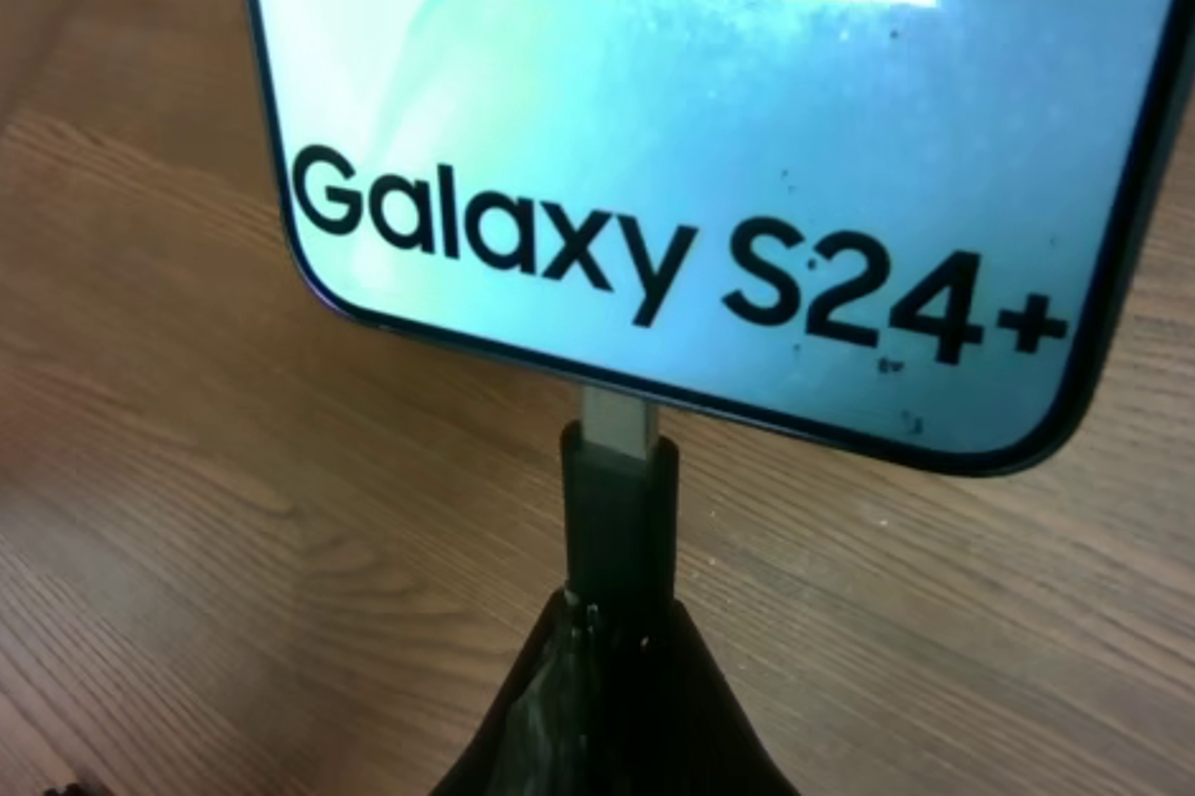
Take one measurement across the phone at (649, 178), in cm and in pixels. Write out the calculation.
True size ≈ 7.3 cm
Edge pixels: (278, 178), (1160, 178)
Size in the image = 1160 - 278 = 882 px
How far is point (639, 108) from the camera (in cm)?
6.3
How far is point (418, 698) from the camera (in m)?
0.430
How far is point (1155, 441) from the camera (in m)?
0.349
